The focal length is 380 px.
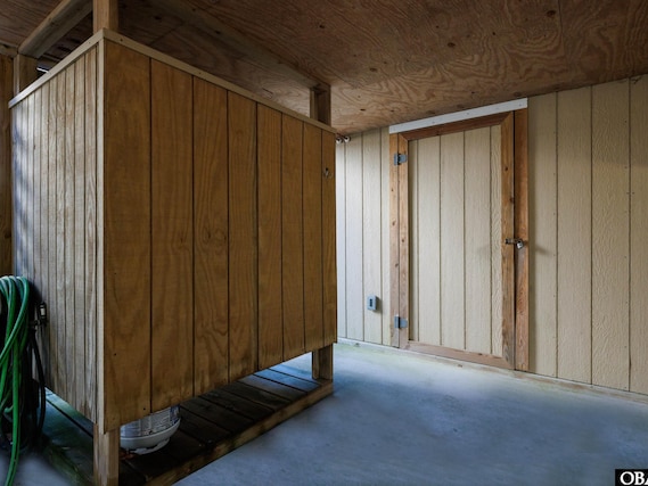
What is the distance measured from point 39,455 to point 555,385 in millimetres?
2983

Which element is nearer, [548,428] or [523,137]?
[548,428]

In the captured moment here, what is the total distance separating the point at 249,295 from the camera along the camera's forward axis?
1832 mm

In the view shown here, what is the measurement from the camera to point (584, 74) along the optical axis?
7.83ft

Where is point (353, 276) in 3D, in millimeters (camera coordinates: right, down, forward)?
(275, 313, 3596)

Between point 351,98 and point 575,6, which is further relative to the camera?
point 351,98

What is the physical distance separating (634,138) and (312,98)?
2.01 metres

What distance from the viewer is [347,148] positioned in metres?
3.61

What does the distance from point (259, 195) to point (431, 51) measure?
3.98 ft

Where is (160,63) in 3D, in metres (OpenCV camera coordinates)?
(-0.63, -0.69, 1.42)

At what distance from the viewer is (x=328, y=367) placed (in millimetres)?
2500

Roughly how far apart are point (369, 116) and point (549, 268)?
68.5 inches

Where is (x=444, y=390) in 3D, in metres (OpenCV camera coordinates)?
(0.78, 0.96, 2.49)

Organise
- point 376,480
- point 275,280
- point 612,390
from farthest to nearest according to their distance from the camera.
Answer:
point 612,390 > point 275,280 > point 376,480

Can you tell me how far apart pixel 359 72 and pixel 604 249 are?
192 cm

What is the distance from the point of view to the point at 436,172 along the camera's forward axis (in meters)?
3.12

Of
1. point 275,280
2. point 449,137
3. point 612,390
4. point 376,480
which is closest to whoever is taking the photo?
point 376,480

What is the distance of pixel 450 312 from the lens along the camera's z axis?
10.1 feet

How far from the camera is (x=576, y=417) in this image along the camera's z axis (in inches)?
85.4

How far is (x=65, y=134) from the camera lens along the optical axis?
144 centimetres

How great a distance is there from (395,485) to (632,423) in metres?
1.48

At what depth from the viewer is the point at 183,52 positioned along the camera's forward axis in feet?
6.72

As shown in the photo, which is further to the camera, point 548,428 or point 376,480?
point 548,428
